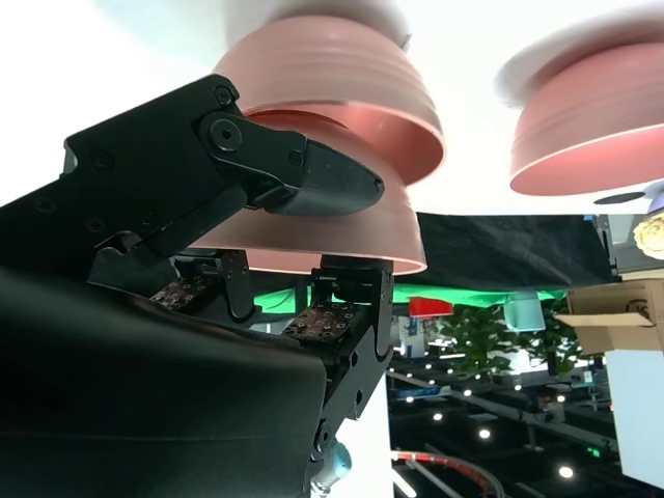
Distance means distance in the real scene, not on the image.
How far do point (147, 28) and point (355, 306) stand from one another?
0.154m

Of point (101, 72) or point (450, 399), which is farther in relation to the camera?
point (450, 399)

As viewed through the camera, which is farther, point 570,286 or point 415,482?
point 415,482

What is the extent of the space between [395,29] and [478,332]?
4.106m

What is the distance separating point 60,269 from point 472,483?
554.2 centimetres

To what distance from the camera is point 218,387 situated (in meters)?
0.067

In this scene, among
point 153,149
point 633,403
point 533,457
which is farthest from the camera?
point 533,457

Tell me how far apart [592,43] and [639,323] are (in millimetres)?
1914

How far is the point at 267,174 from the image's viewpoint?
3.56 inches

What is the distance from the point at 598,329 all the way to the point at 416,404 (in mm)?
4250

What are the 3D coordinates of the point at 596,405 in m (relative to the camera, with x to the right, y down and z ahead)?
(3.109, 1.835, 4.818)

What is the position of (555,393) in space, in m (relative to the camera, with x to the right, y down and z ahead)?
(2.788, 1.802, 5.123)

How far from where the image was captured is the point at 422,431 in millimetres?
5642

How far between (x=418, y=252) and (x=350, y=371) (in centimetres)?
5.8

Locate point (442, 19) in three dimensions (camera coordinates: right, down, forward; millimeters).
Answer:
(50, -107, 187)

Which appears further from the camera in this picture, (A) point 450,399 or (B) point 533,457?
(A) point 450,399

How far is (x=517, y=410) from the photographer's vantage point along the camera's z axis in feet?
17.301

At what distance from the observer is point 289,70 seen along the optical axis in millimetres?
148

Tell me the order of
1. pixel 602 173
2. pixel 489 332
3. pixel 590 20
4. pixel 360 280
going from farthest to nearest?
pixel 489 332
pixel 602 173
pixel 590 20
pixel 360 280

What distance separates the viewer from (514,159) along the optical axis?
0.235m

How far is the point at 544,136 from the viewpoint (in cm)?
21.0

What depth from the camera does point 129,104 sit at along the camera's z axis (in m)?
0.243

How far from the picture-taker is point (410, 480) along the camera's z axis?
5059mm
